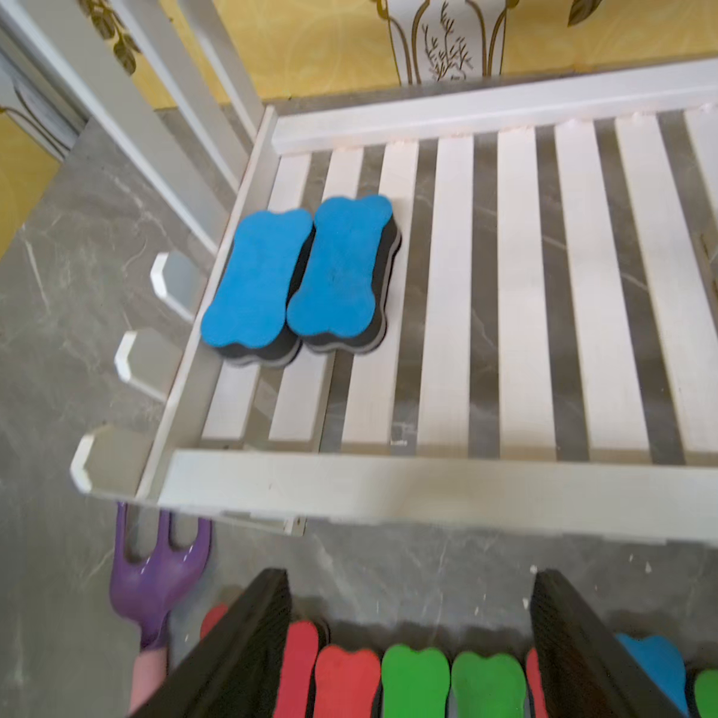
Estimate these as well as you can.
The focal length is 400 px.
Say how the jaws should travel, in their own frame, to arrive at the blue eraser at 245,330. Use mm. Roughly is fine. 68 mm left, then 23 mm up, then 94 mm forward
The purple garden fork at 149,584: still ahead of the fingertips after they advance 300 mm in the direction they face? Write 1 for yes and 0 for no. 0
Figure out whether the purple garden fork at 149,584 lies left or right of the hand. left
